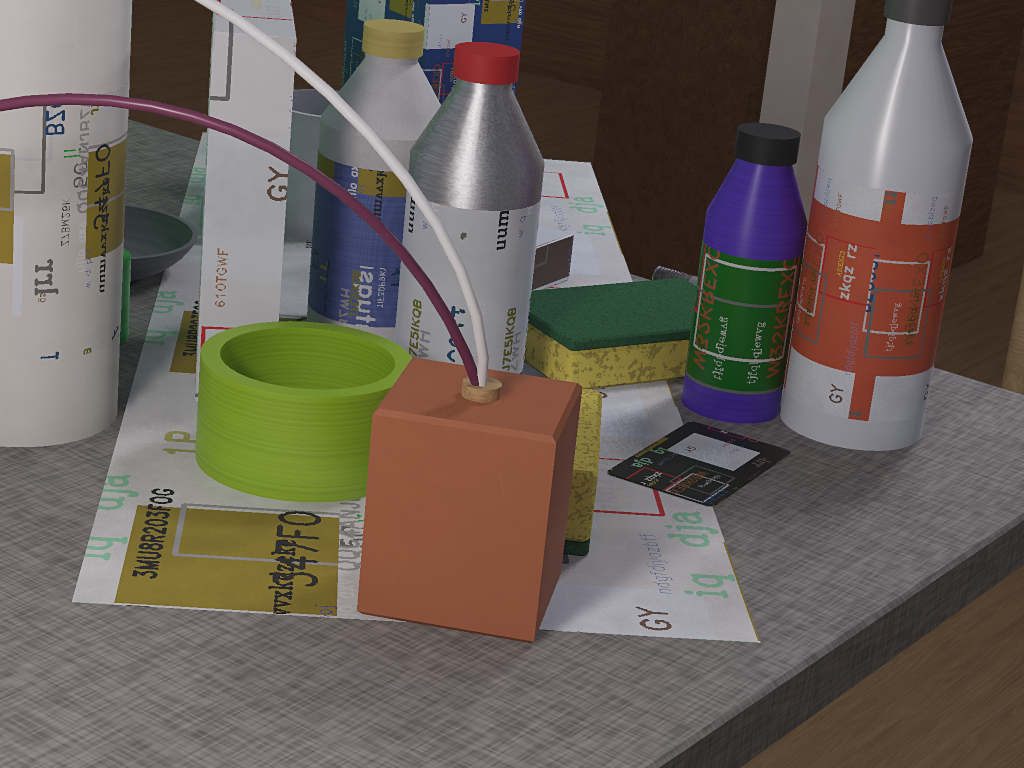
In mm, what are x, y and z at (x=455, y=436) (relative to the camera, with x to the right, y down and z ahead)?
(-21, 19, 804)

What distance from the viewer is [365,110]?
1069mm

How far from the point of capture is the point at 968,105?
11.825ft

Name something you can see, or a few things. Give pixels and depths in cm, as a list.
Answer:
- bottle [747,282]: 104.0 cm
- box [245,172]: 98.5 cm

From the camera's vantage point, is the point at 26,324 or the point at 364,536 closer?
the point at 364,536

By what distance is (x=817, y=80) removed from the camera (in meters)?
3.135

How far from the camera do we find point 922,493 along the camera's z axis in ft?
3.298

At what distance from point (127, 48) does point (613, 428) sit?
0.288 metres

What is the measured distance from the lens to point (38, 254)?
3.037ft

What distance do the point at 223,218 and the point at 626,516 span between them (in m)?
0.226

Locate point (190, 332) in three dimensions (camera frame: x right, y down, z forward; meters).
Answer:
(-0.162, -0.026, 1.110)

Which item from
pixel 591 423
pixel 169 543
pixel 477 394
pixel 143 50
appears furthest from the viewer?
pixel 143 50

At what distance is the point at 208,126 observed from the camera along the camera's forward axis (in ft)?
2.504

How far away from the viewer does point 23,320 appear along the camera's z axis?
934mm

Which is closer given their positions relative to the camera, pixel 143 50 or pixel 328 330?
pixel 328 330

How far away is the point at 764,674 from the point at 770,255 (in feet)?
0.894

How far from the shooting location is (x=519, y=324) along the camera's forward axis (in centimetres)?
104.2

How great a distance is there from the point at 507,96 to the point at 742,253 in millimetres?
134
